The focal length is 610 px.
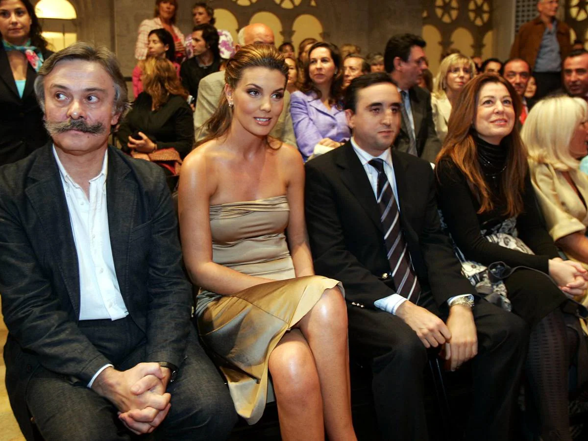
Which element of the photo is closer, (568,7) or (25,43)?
(25,43)

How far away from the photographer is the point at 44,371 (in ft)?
6.39

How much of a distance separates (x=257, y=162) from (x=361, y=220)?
52cm

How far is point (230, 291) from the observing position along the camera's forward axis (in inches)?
93.8

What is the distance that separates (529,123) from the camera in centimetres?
337

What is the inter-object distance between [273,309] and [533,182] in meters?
1.79

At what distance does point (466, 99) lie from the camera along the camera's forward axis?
3108 mm

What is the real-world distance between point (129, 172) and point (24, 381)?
2.52ft

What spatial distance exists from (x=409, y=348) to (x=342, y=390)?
13.0 inches

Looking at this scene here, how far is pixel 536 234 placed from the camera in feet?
10.0

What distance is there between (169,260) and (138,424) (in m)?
0.58

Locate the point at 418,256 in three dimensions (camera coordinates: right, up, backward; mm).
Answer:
(567, -164, -2787)

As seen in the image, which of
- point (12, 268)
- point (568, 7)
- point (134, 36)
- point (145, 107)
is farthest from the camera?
point (568, 7)

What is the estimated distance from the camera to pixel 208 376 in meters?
2.04

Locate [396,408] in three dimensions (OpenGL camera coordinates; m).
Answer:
(0.38, -0.69, -2.27)

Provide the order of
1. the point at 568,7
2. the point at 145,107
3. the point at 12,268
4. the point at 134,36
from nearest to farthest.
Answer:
the point at 12,268
the point at 145,107
the point at 134,36
the point at 568,7

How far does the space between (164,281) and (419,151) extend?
9.12 feet

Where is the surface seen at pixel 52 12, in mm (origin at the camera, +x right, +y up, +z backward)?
(-3209, 2766, -8207)

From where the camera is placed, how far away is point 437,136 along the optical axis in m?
4.59

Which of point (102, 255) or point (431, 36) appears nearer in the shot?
point (102, 255)

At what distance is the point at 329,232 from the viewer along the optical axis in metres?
2.67

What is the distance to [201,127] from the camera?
140 inches
